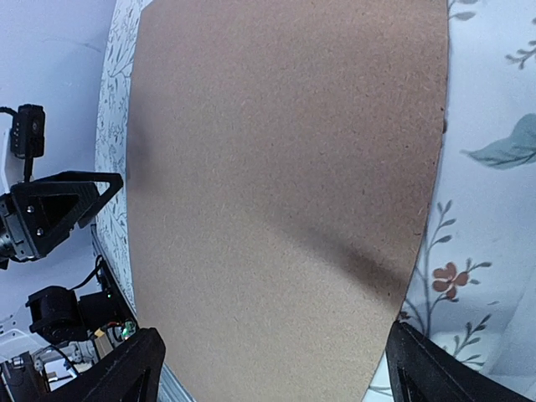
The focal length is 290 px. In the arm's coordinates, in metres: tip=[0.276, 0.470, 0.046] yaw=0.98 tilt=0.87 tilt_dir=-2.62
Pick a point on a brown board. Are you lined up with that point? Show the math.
Brown board: pixel (286, 117)
Going straight down, the gripper lands at: (329, 312)
Gap right in the picture ≈ -0.024 m
Gap up in the picture ≈ 0.085 m
Picture right, in the arm's axes = (cos(yaw), sin(yaw)) = (cos(0.98), sin(0.98)) = (0.557, 0.830)
Picture up, in the arm's axes = (-sin(yaw), cos(yaw)) = (-0.830, 0.557)
Move = gap right × picture right + gap up × picture up = -0.024 × (0.557, 0.830) + 0.085 × (-0.830, 0.557) = (-0.084, 0.027) m
Goal = tip + move = (0.276, 0.470) + (-0.084, 0.027) = (0.192, 0.497) m
Length of the move = √((-0.084)² + 0.027²) = 0.088 m
Lined up (within 0.02 m)? 0.088 ≥ 0.02, so no
